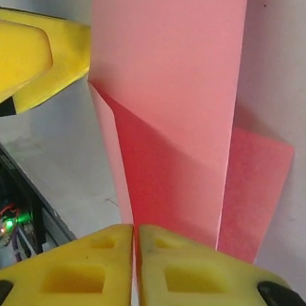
To aim at the pink paper near x=174, y=25, where should the TCP go, across and up or down in mm? Use signs: + is right and up.
=> [14, 41]
I need the approach-axis distance from the fingertips to the pink paper near x=174, y=25. (Unit: mm)
=> 59
